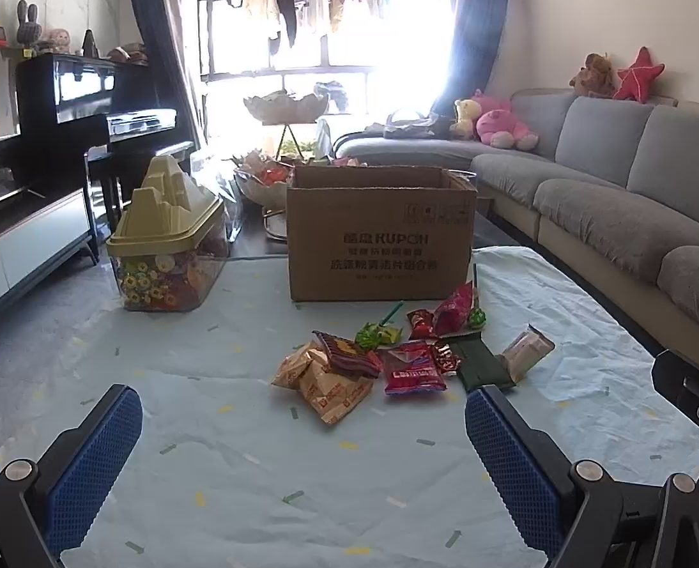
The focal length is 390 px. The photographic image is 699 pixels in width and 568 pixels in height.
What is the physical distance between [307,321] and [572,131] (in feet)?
7.161

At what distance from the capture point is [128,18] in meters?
2.231

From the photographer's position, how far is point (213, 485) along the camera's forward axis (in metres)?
0.246

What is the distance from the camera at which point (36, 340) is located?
105.1 cm

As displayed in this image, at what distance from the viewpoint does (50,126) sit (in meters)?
1.340

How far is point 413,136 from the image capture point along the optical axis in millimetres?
2275

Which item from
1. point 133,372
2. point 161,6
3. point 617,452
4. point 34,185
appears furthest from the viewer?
point 161,6

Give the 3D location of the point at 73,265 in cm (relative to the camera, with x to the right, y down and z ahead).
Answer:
(-139.2, -9.0, 164.0)

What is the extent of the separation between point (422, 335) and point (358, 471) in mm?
187

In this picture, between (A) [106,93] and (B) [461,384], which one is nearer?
(B) [461,384]

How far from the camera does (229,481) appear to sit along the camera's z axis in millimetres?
252

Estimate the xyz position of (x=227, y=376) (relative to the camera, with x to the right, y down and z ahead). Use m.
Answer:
(-0.117, 0.091, 0.363)

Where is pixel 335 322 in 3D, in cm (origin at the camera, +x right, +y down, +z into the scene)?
(-1.7, 4.5, 46.5)

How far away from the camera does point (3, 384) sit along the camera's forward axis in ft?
2.715

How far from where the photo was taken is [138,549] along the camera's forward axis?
0.186m

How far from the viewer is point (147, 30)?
2.182m

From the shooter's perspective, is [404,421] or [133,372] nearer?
[404,421]

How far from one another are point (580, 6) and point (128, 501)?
3.067 metres

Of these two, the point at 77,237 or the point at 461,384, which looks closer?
the point at 461,384

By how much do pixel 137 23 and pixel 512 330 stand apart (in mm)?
3163

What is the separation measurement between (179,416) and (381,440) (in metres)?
0.174

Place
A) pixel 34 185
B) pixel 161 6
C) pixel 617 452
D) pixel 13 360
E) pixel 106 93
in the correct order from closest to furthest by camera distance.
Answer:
pixel 617 452 < pixel 13 360 < pixel 34 185 < pixel 106 93 < pixel 161 6

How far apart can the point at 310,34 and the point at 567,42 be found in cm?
219.8
